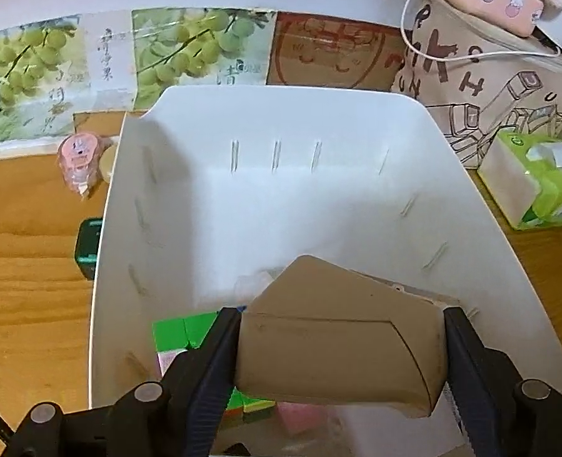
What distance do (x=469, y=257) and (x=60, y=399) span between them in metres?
0.297

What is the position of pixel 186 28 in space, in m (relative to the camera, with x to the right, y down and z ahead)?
(-0.107, -0.208, 0.362)

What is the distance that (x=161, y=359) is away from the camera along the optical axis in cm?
17.5

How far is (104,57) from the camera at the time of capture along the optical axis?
1.203 ft

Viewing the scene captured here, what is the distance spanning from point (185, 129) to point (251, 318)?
235 millimetres

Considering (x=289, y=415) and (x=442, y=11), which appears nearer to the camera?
(x=289, y=415)

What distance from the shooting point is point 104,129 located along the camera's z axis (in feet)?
1.202

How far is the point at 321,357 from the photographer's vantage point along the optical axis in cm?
9.8

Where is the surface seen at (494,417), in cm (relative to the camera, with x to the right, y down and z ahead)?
(4.1, 3.9, 6.1)

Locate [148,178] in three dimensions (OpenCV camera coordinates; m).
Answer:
(-0.110, -0.040, 0.304)

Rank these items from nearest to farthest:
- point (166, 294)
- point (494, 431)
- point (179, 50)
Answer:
point (494, 431)
point (166, 294)
point (179, 50)

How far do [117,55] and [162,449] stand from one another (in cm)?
41.5

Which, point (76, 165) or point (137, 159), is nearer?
point (137, 159)

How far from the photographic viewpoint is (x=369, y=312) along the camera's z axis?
10.5 cm

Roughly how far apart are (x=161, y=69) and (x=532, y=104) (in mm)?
413

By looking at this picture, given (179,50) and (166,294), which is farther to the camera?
(179,50)

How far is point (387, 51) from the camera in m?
0.423

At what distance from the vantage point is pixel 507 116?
1.126ft

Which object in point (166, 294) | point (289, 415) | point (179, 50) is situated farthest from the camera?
point (179, 50)

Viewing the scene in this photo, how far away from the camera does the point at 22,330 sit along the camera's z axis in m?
0.227

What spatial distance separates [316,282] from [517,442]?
0.071 m

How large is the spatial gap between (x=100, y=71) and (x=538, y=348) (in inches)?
18.89

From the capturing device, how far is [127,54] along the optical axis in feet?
1.221
